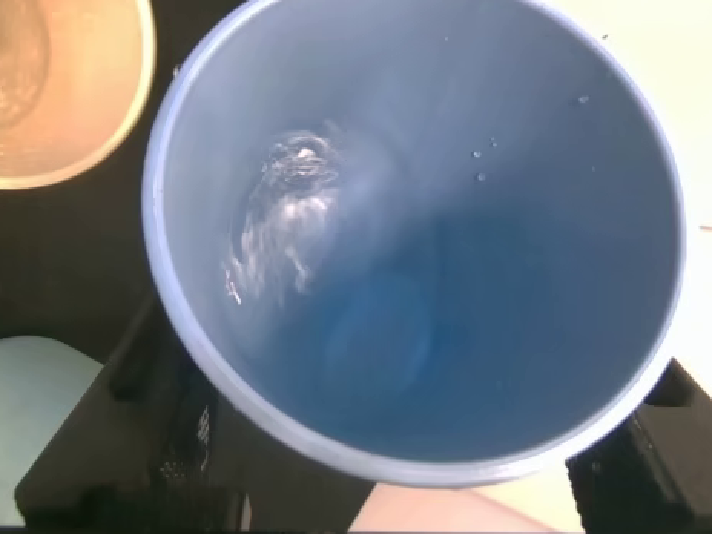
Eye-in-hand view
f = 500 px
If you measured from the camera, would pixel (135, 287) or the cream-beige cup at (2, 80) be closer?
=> the cream-beige cup at (2, 80)
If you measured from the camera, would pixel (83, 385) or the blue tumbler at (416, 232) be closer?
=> the blue tumbler at (416, 232)
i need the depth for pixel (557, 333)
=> 9.8 cm
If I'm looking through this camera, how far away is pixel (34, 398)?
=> 17.9 cm
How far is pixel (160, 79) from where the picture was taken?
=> 25.5 cm
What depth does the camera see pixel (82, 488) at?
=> 6.2 cm
